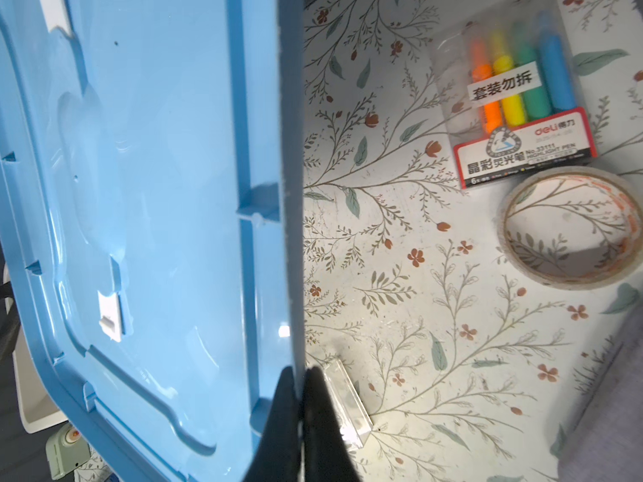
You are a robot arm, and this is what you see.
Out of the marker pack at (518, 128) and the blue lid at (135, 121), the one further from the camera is the marker pack.
